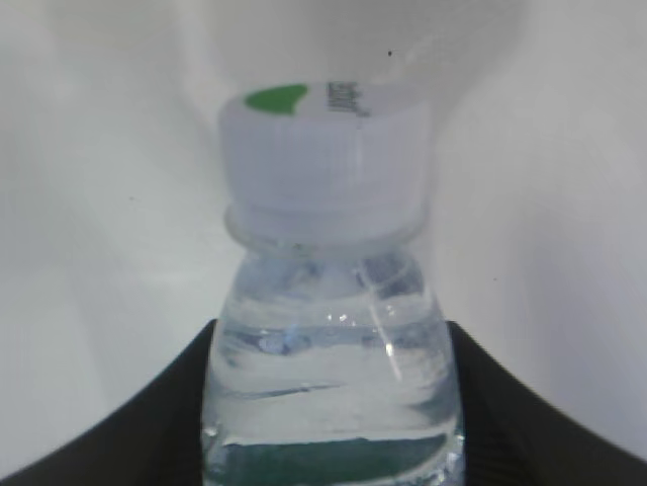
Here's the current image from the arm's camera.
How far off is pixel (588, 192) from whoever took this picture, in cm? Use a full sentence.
Pixel (588, 192) has a depth from the camera of 18.9 centimetres.
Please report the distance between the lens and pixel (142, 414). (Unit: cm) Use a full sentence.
The camera is separated from pixel (142, 414) by 7.9 centimetres.
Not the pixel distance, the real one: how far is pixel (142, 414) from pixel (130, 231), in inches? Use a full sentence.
A string stretched from pixel (142, 414) to pixel (130, 231) would measure 4.6 inches.
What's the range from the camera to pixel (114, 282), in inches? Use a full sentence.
Pixel (114, 282) appears at a camera distance of 7.5 inches.
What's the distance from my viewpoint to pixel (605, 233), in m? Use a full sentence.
Pixel (605, 233) is at a depth of 0.195 metres.
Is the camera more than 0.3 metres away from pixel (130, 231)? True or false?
False
